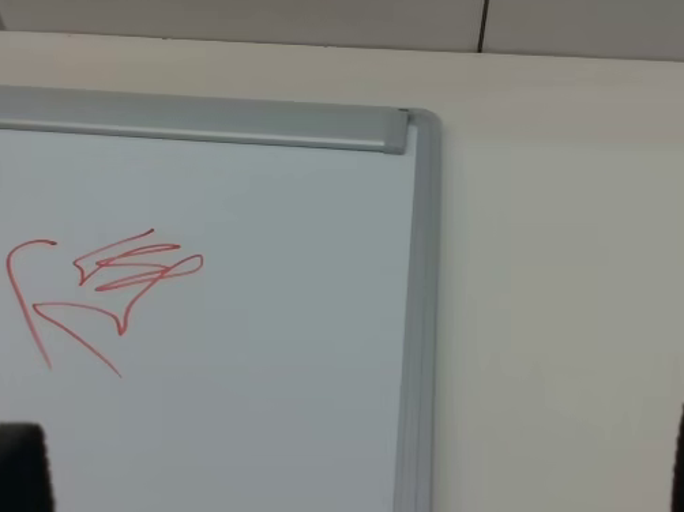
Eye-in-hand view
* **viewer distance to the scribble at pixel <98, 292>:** 39.4 cm
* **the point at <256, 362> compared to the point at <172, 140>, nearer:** the point at <256, 362>
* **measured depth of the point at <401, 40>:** 54.9 cm
